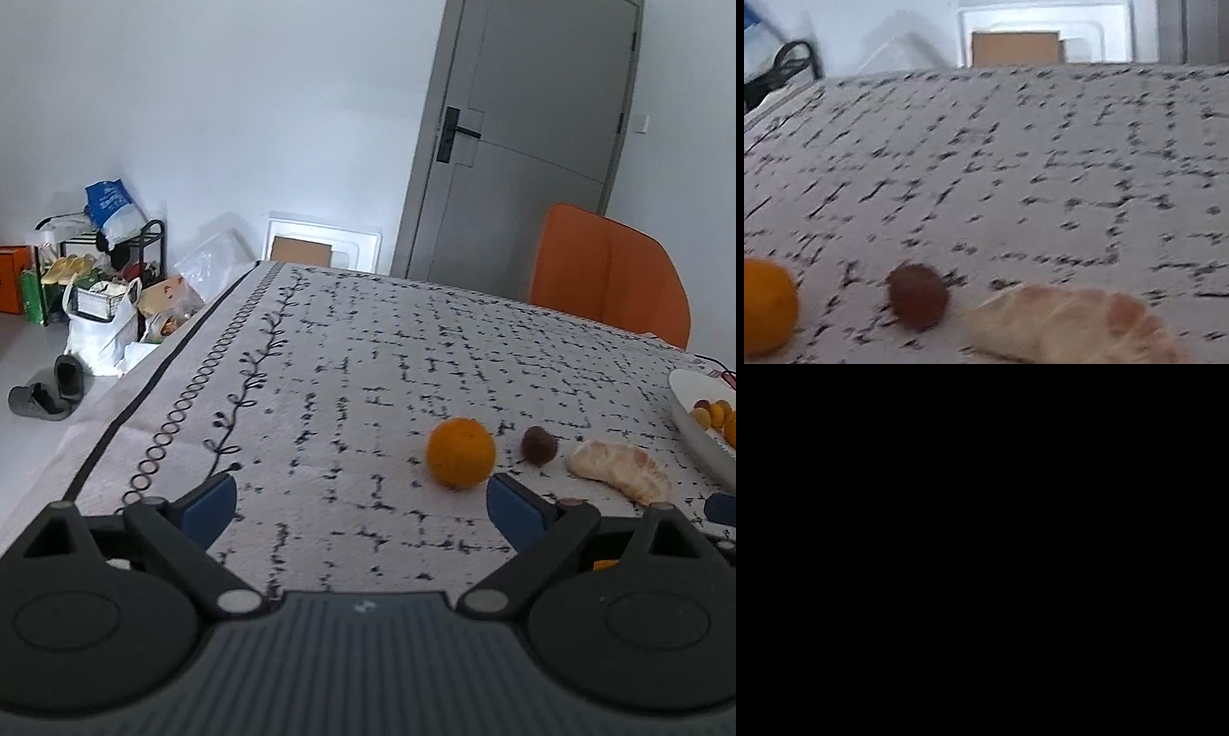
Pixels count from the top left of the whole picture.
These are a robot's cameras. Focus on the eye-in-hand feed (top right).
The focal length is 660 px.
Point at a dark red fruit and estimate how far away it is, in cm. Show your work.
Location: (917, 294)
Edge pixels: (917, 263), (917, 333)
Span in pixels = 333 − 263 = 70 px
Physical span ≈ 2.7 cm
Depth = focal length × physical span / span in pixels = 660 × 2.7 / 70 = 25.5 cm
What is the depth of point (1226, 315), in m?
0.23
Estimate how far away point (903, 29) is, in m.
1.81
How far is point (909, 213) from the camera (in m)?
0.32
